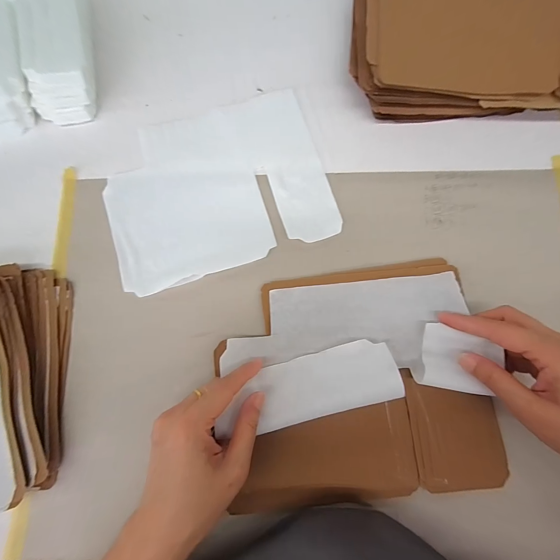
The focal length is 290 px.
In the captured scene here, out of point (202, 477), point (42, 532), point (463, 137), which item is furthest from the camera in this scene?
point (463, 137)

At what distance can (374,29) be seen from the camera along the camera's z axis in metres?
0.289

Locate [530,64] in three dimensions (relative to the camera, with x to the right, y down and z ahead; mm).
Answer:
(245, -211, 279)

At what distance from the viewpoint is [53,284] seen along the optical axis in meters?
0.294

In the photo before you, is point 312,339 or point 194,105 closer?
point 312,339

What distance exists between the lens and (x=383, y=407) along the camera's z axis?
0.867ft

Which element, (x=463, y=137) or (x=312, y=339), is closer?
(x=312, y=339)

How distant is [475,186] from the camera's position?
0.305 metres

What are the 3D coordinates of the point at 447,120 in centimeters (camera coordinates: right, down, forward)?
(18.7, -17.8, 31.8)

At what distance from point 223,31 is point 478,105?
0.307 metres

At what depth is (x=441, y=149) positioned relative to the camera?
0.314 m

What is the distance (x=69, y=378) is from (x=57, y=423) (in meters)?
0.041

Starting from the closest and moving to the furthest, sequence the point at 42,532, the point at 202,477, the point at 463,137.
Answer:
the point at 202,477, the point at 42,532, the point at 463,137

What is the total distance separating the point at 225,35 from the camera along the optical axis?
1.148 ft

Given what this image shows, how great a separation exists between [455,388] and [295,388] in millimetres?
132

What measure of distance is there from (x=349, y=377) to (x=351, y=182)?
7.84 inches

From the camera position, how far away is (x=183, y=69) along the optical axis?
1.122 ft

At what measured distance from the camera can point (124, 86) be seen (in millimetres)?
339

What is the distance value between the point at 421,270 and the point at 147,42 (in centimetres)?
42.1

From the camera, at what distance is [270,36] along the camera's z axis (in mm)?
345

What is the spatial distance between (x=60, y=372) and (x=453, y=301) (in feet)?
1.266

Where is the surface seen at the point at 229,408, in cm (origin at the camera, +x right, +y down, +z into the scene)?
(-4.2, 10.7, 23.8)

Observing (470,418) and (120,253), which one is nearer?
(470,418)
